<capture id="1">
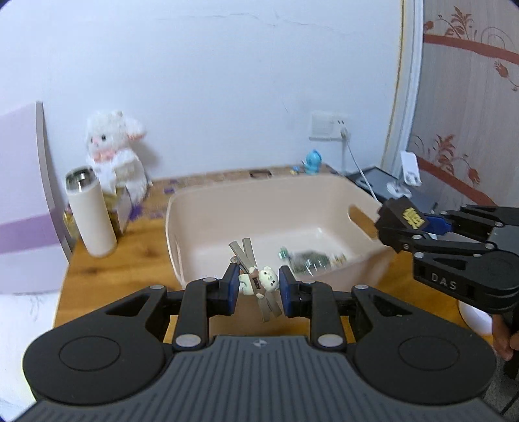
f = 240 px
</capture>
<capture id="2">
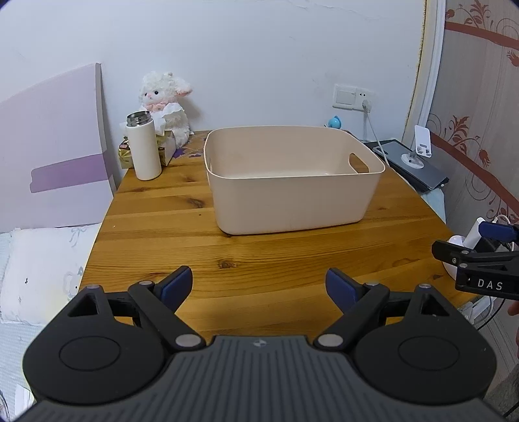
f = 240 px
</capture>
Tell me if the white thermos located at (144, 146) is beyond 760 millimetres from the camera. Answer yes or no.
no
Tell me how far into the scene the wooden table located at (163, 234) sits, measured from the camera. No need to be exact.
382 millimetres
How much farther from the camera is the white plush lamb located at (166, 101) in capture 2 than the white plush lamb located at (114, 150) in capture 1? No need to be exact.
125 millimetres
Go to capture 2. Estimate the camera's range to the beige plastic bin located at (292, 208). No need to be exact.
354 millimetres
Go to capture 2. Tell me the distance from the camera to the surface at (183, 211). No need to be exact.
432 millimetres
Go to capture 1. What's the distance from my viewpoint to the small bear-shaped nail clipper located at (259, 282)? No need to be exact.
134 millimetres
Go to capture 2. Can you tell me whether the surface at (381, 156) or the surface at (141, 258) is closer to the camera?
the surface at (141, 258)
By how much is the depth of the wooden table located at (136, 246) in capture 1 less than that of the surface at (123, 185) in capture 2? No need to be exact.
100 millimetres
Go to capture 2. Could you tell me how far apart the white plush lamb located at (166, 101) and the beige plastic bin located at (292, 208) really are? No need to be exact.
472 millimetres
